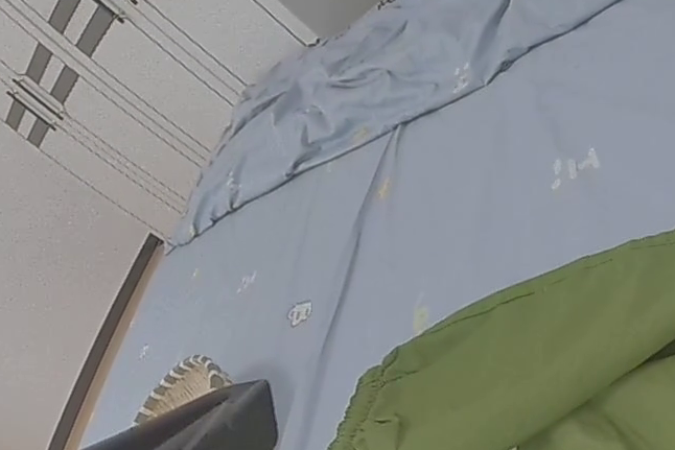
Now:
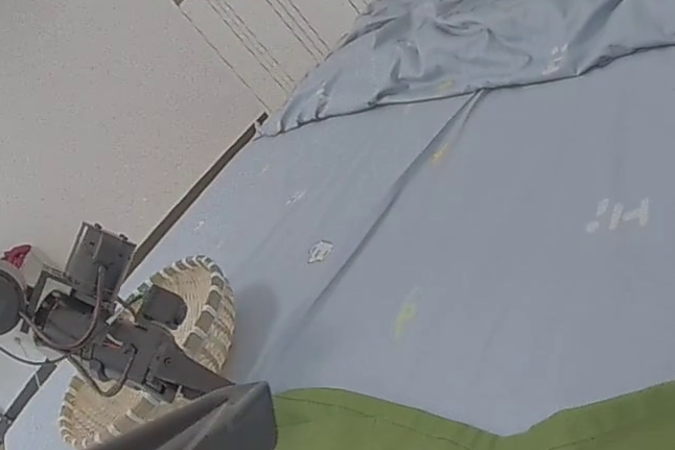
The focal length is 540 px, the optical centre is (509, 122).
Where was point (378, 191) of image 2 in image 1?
[336, 241]
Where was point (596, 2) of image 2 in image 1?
[483, 20]
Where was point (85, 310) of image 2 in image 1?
moved
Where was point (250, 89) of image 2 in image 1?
[133, 215]
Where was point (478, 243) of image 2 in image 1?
[459, 239]
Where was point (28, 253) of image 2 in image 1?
out of view
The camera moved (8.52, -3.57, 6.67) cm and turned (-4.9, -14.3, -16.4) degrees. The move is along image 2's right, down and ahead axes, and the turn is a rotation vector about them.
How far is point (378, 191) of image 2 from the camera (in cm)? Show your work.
Match in image 1: (336, 241)
Lens distortion: too large to triangulate
Estimated depth ≈ 66.5 cm
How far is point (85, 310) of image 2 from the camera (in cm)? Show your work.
Match in image 1: it moved, so can't triangulate
Estimated depth ≈ 38.6 cm
